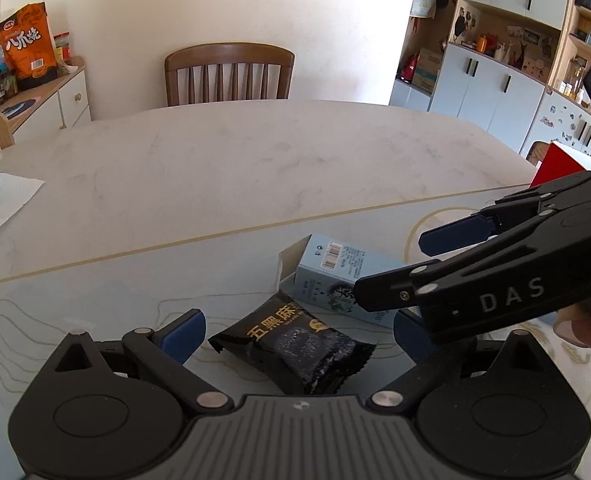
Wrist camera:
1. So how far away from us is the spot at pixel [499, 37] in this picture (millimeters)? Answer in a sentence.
Looking through the camera, the spot at pixel [499, 37] is about 1651mm away.
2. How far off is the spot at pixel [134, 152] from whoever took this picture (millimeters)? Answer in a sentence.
The camera is separated from the spot at pixel [134, 152] by 295mm.
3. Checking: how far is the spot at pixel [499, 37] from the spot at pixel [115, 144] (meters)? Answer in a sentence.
The actual distance between the spot at pixel [499, 37] and the spot at pixel [115, 144] is close to 2.905m.
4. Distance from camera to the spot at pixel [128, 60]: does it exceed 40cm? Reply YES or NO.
YES
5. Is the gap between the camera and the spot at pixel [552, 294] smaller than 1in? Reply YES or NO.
NO
